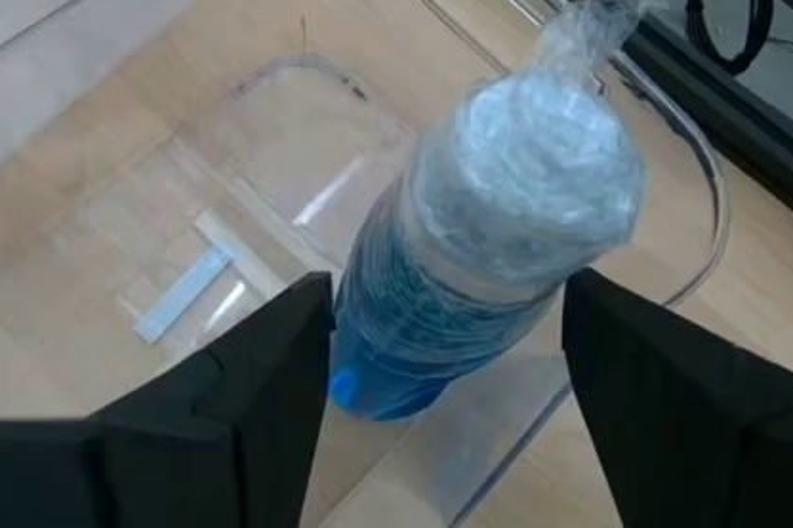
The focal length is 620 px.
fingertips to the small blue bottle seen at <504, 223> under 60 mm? Yes.
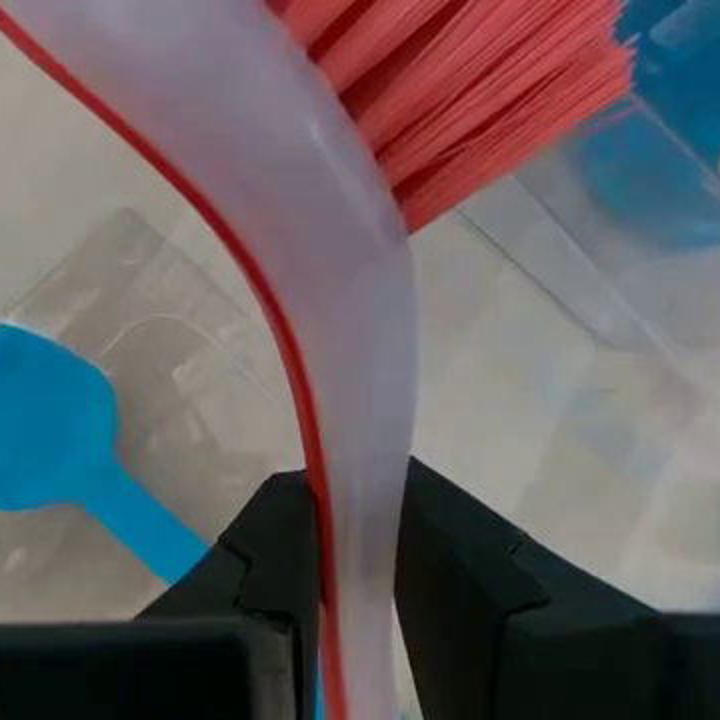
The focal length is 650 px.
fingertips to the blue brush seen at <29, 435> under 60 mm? No.
